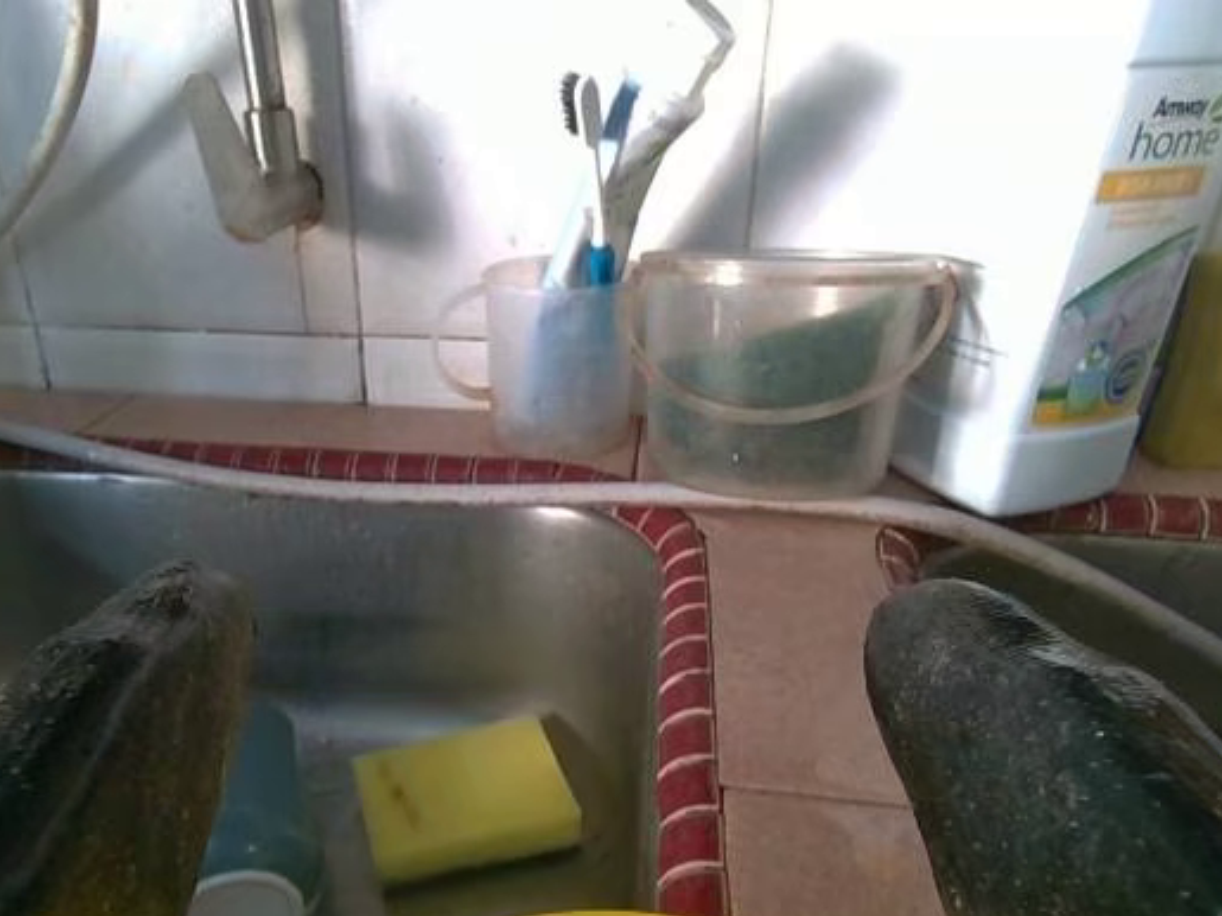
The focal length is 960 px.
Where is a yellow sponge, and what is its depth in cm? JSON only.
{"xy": [480, 796], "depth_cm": 43.1}
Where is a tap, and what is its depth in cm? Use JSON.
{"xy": [269, 191], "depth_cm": 40.9}
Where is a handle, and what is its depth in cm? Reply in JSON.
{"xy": [463, 390], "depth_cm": 49.3}
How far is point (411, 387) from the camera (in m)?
0.506
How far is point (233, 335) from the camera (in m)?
0.511
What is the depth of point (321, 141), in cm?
45.5
